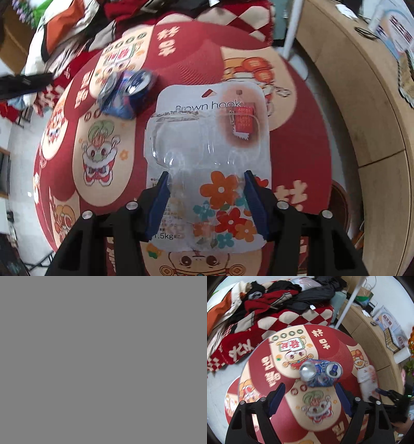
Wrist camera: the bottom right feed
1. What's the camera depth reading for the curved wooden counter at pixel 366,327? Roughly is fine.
50 centimeters.
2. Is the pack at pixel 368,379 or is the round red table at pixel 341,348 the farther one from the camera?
The round red table.
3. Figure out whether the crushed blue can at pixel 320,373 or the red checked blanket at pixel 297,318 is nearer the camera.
The crushed blue can.
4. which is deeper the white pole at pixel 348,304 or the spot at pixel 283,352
The white pole at pixel 348,304.
